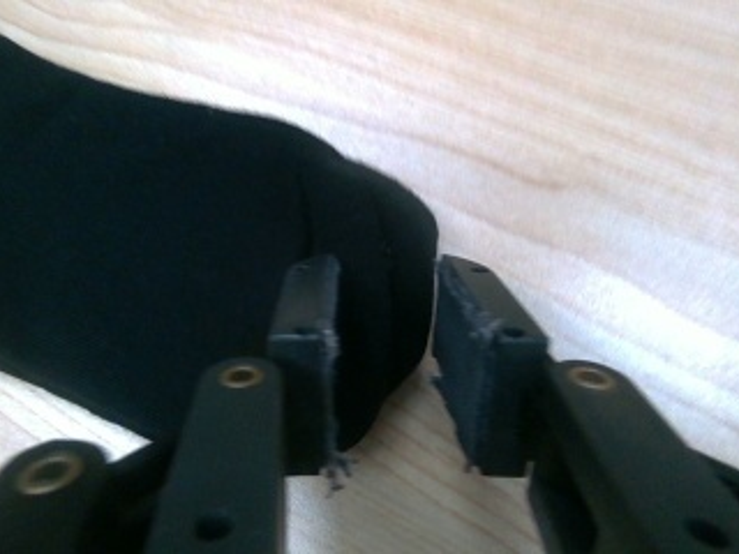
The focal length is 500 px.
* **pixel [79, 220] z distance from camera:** 5 in.
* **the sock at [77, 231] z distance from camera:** 5 in.
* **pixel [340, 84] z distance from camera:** 6 in.
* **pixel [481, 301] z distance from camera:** 3 in.
